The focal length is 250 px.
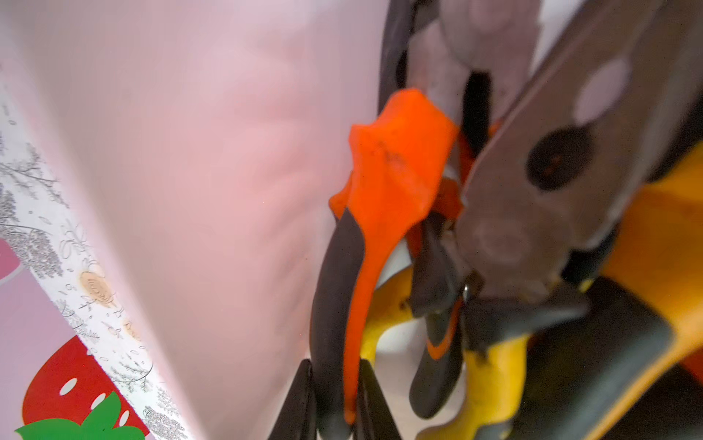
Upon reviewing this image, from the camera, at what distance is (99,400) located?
283mm

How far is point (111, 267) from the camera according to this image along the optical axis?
0.155m

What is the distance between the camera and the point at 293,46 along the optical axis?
76 millimetres

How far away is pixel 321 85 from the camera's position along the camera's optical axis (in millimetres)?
79

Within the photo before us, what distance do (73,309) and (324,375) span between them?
24.1 cm

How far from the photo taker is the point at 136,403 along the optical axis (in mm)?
249

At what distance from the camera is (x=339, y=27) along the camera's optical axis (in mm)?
70

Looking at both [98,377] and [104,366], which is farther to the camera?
[98,377]

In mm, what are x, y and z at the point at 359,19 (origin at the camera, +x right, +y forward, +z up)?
(5, 69, 54)

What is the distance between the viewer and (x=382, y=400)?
0.068 meters

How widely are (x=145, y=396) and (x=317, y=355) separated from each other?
10.48 inches

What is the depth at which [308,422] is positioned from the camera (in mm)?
64

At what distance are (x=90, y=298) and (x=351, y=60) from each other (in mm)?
236

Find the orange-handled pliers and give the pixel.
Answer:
(396, 164)

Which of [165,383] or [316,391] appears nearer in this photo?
[316,391]

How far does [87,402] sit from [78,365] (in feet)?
0.138

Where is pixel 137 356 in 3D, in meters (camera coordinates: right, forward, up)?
(-0.169, 0.202, -0.099)
